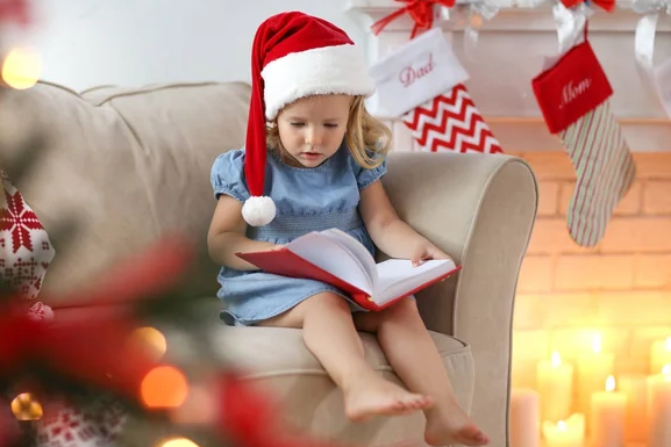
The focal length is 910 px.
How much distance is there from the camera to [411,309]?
146 cm

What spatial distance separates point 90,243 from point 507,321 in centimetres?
76

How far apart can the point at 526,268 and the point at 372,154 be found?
94 cm

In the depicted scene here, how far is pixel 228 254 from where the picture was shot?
4.93 feet

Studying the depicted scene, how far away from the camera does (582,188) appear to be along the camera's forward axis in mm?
2283

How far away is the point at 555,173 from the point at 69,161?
140 centimetres

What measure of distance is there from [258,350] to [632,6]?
152 centimetres

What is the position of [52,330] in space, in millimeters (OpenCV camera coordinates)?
(-91, 34, 292)

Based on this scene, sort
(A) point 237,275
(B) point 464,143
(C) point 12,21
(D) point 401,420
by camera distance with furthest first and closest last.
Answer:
(B) point 464,143
(A) point 237,275
(D) point 401,420
(C) point 12,21

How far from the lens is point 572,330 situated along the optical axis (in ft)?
8.37

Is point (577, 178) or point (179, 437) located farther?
point (577, 178)

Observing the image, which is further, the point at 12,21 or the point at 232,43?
the point at 232,43

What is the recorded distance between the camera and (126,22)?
2299 millimetres

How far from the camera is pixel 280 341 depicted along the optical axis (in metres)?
1.34

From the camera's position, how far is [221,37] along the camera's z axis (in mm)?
2349

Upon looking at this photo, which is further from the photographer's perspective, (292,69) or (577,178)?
(577,178)

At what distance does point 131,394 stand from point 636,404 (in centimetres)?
231

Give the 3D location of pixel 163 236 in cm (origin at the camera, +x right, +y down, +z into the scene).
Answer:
(-6, 0, 30)

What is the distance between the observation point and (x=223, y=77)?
7.73 feet

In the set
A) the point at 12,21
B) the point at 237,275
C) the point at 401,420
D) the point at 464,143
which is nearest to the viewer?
the point at 12,21

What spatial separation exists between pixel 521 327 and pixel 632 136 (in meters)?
0.60

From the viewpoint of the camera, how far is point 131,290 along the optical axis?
31cm

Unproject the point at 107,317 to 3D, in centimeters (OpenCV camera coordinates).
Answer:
(-8, 3, 30)
